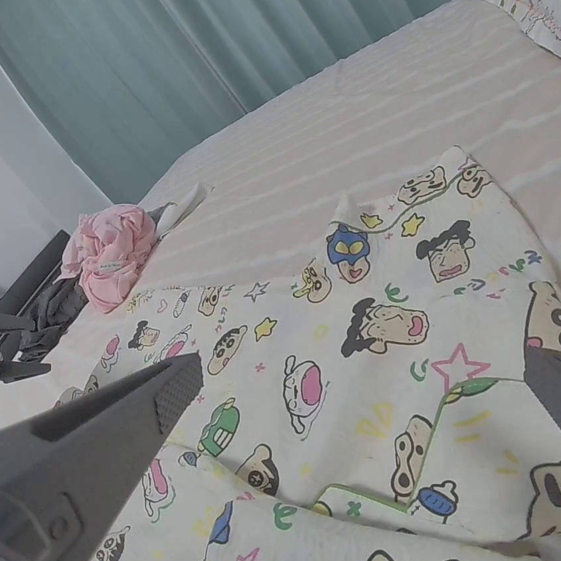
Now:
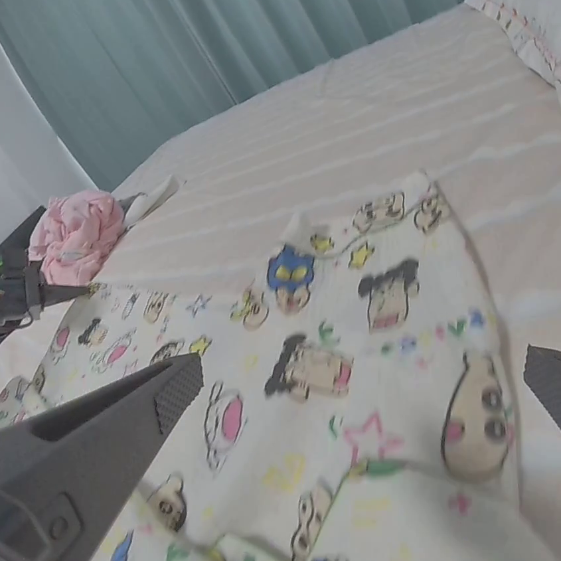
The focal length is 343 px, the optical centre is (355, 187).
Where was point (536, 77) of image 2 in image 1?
[548, 54]
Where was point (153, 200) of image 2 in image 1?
[183, 209]
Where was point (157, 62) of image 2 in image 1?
[166, 78]
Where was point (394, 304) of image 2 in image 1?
[455, 258]
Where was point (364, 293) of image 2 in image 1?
[422, 254]
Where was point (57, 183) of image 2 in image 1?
[77, 205]
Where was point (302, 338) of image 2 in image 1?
[371, 301]
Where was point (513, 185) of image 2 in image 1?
[543, 149]
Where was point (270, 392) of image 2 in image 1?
[348, 353]
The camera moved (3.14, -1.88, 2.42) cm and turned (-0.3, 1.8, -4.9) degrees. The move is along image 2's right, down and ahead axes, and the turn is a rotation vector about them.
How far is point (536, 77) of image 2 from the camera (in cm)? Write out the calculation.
Match in image 1: (548, 54)
Lens distortion: too large to triangulate
Depth by eye ≈ 36.1 cm
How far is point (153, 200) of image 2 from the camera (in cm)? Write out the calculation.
Match in image 1: (183, 209)
Lens distortion: too large to triangulate
Depth by eye ≈ 68.7 cm
